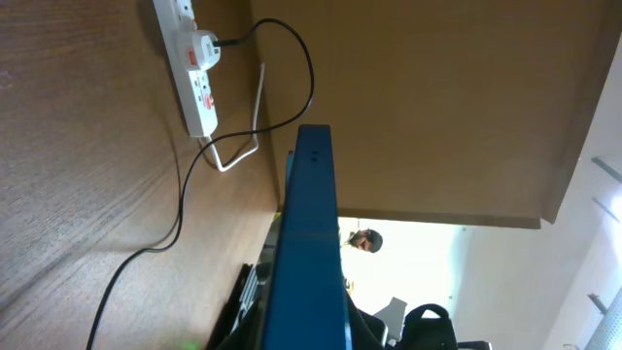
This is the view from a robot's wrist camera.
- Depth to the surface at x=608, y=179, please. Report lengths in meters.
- It's roughly 2.459 m from the lens.
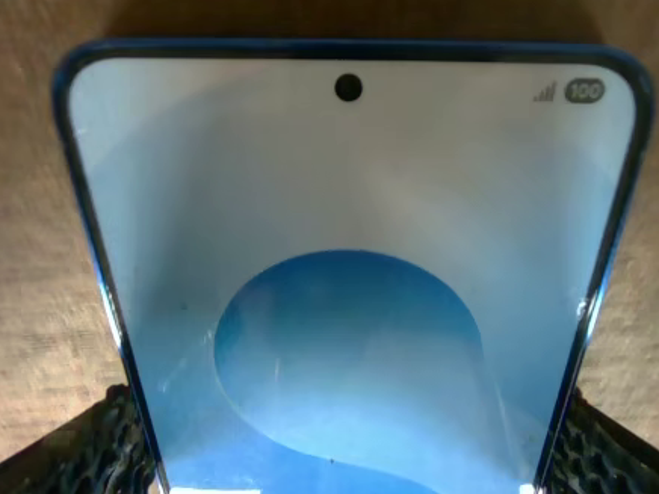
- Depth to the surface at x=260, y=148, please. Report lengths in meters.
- It's roughly 0.064 m from the lens.
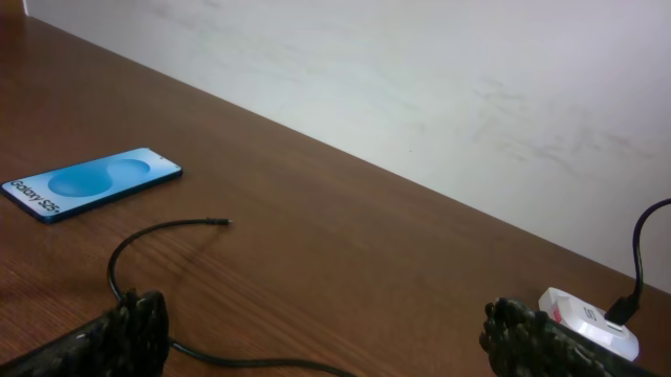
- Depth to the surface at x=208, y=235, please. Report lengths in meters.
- It's roughly 0.357 m from the lens.
